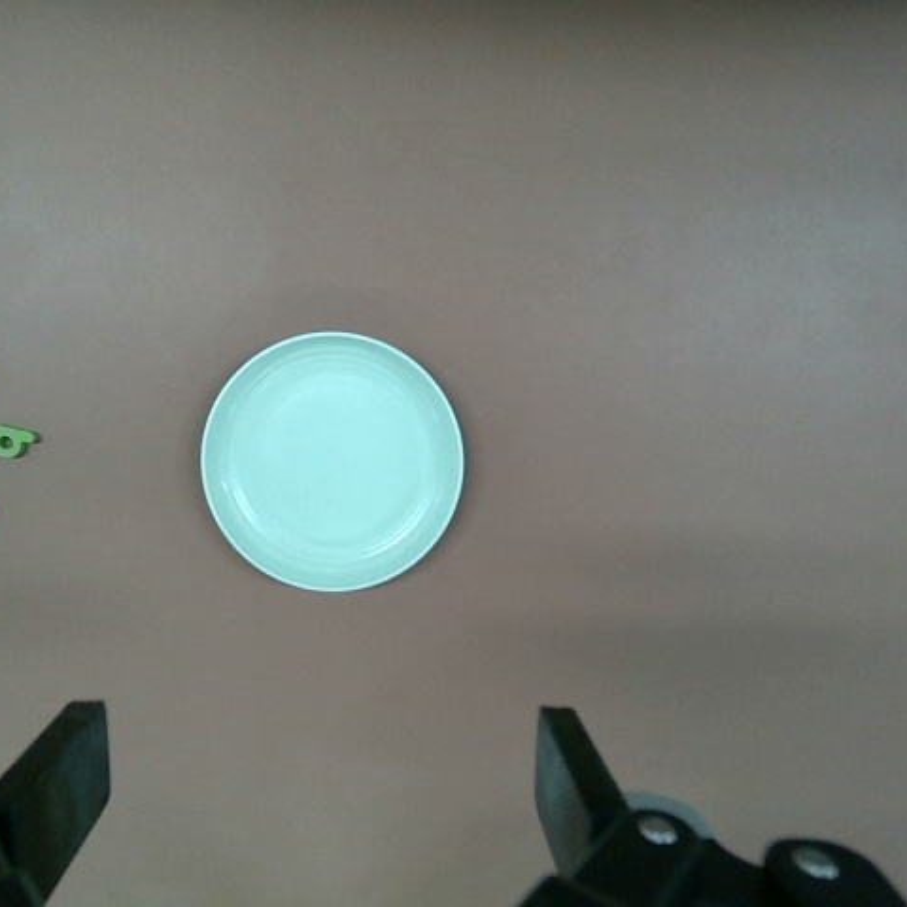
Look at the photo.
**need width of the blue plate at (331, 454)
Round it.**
20cm

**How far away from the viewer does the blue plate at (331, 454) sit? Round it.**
57cm

